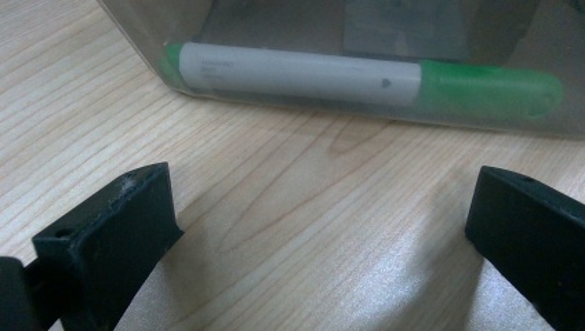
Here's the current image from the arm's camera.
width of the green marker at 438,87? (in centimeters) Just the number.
1.4
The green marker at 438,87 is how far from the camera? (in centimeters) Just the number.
9.9
